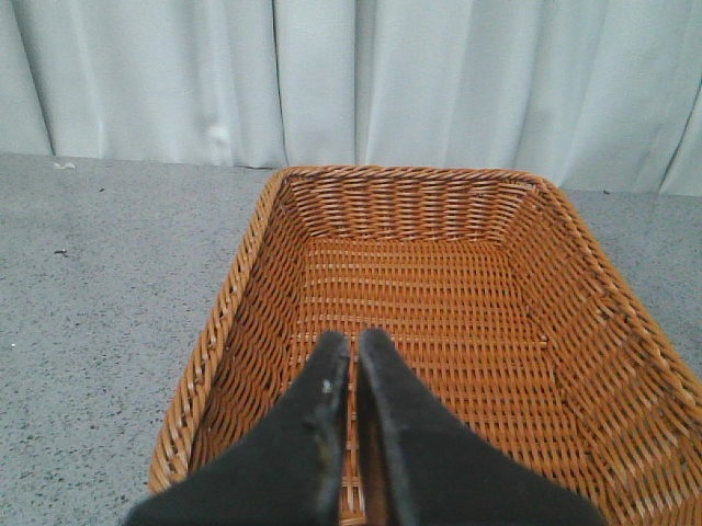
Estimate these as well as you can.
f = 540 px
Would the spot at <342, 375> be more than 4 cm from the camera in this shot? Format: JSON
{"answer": true}
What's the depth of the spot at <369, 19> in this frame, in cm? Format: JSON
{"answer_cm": 54}
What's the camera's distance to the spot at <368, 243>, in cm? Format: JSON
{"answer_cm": 46}
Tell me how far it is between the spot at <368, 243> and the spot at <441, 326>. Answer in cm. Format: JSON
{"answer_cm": 12}
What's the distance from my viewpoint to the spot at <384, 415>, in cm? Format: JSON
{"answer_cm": 8}
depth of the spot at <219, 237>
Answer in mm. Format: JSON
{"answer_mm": 491}
